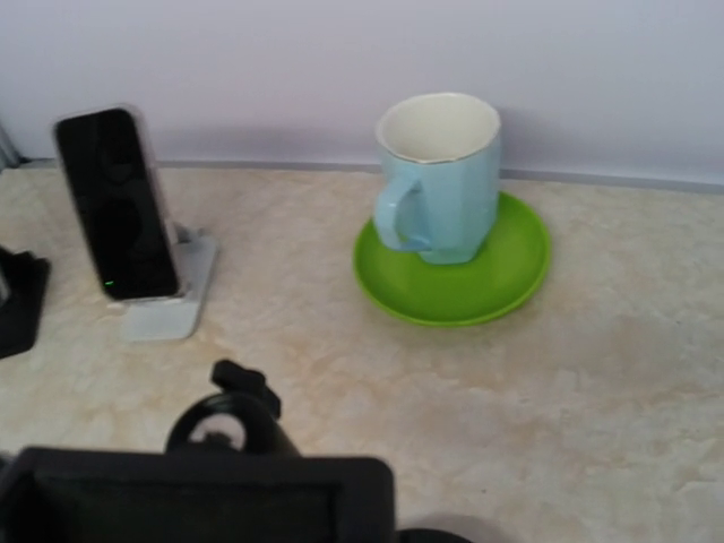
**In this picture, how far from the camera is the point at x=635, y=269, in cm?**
Close to 41.2 centimetres.

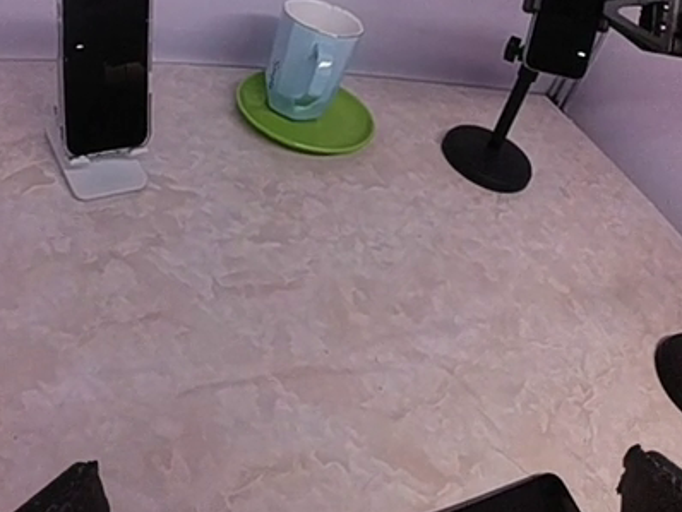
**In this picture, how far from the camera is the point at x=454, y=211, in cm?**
Close to 60.3 centimetres.

